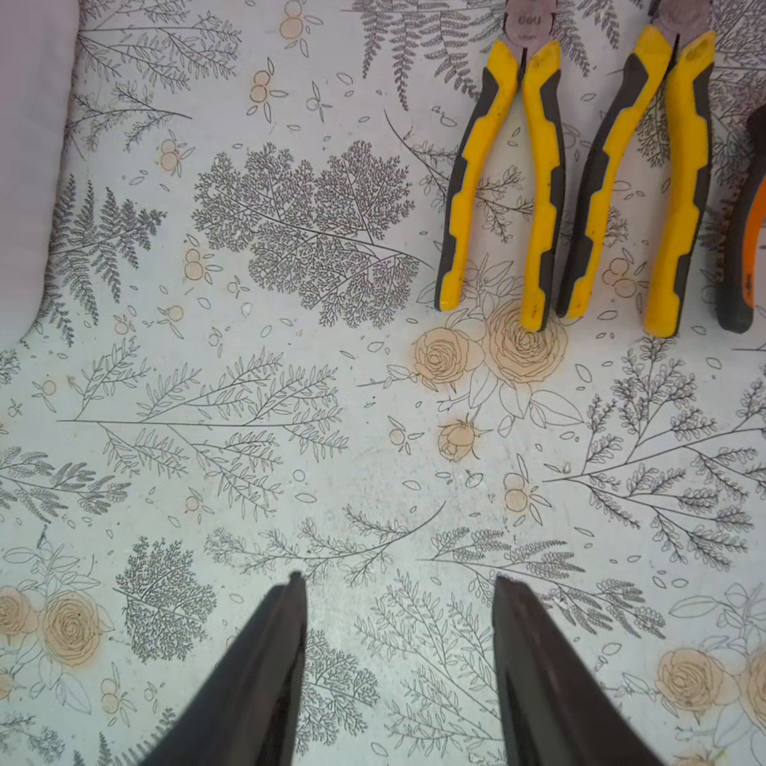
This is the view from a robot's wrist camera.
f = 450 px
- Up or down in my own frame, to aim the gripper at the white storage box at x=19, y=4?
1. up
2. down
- 1
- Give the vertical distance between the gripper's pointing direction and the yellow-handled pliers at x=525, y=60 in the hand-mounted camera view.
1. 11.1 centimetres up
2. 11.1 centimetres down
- 1
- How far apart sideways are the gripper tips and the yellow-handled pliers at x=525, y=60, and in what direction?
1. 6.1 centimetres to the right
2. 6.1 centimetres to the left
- 1
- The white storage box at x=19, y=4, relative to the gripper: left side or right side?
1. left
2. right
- 1
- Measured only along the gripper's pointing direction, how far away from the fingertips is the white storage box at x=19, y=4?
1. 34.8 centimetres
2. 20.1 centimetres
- 2
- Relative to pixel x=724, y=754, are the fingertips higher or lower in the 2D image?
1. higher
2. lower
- 1
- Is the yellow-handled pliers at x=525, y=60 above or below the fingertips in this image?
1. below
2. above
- 2
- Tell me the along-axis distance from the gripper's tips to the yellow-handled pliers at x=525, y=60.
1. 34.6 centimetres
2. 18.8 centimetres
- 2
